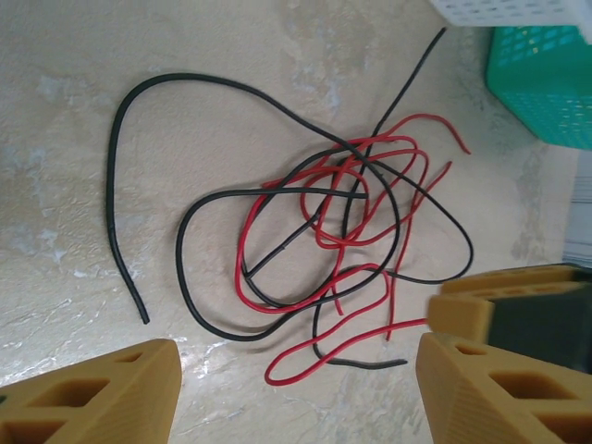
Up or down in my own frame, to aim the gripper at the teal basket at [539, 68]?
You'd move up.

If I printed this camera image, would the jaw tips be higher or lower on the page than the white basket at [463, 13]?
In the camera image, the jaw tips appear lower than the white basket at [463, 13].

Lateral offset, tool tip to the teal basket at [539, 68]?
21.5 centimetres to the right, roughly.

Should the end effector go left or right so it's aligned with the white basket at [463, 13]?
Right, as far as I can tell.

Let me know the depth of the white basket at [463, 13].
28.2 centimetres or so.

